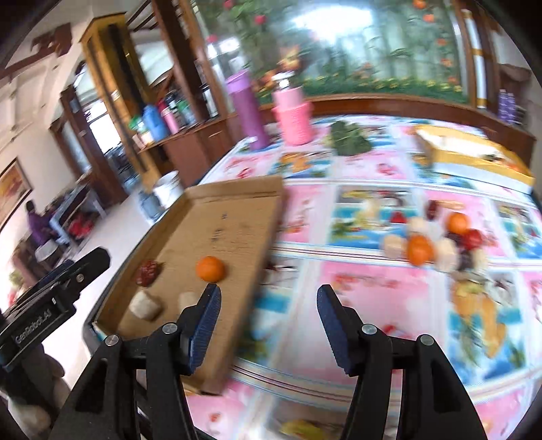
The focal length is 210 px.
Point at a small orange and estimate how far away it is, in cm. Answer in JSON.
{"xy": [209, 268], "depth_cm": 22.7}
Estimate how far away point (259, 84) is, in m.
1.140
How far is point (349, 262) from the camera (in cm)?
21.1
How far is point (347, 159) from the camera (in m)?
0.371
